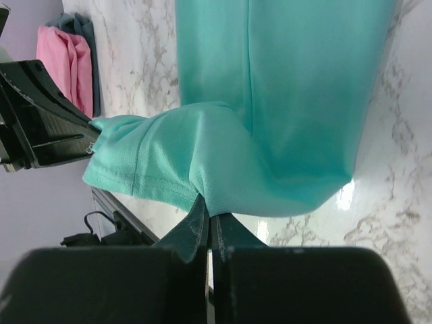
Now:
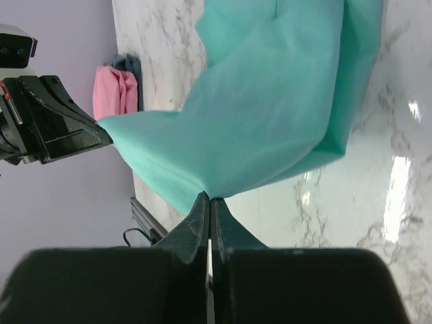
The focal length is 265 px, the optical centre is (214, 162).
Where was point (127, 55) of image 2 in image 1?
[76, 15]
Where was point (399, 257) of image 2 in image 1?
[390, 251]
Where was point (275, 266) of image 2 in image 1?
on the gripper
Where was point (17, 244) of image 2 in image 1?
out of view
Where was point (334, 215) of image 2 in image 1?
[321, 206]
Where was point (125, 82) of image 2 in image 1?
[76, 47]
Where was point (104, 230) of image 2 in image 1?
[62, 213]
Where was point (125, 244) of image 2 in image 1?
[88, 229]
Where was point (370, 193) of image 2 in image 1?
[363, 185]
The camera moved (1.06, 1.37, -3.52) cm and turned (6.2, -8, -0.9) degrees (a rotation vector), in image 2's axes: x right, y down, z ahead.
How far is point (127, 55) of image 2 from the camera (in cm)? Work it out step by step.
Same point in image 1: (76, 15)
Lens distortion: small
With the camera's turn undone = (76, 15) rotated by (-6.2, 8, 0.9) degrees = (127, 56)
Disparity in y = 56 - 55 = 1 px, too small to triangulate
Depth by eye ≈ 61.4 cm
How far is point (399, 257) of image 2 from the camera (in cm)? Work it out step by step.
Same point in image 1: (390, 251)
Lens distortion: small
With the camera's turn undone = (390, 251) rotated by (-6.2, 8, 0.9) degrees = (458, 301)
Disparity in x = 458 - 399 = 59 px
Pixels from centre = 458 - 214 = 244 px
Depth = (focal length × move right - pixels from centre × move ahead) / disparity = (265 × 1.06 - 244 × (-3.52)) / 59 = (280.9 - (-858.88)) / 59 = 1139.78 / 59 = 19.3 cm
